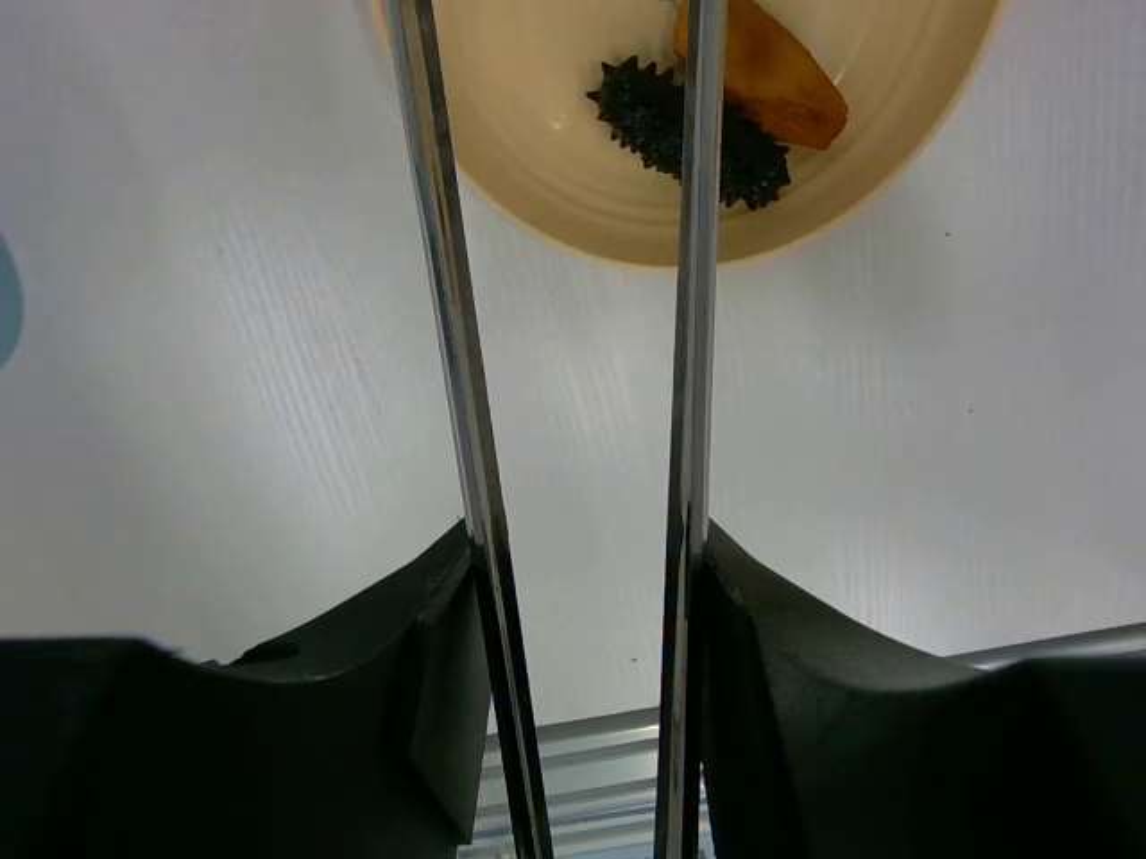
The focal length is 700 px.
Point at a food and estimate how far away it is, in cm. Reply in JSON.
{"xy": [774, 79], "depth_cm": 22.7}
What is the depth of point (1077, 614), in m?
0.35
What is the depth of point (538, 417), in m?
0.30
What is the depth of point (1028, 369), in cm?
29.1
